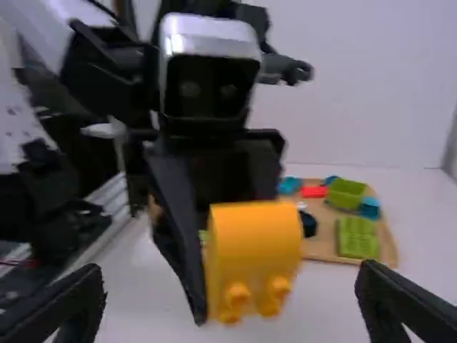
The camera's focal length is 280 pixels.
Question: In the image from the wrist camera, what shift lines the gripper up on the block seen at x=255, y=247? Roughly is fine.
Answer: 1 centimetre right, 1 centimetre up.

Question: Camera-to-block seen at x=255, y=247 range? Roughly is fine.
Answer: 9 centimetres.

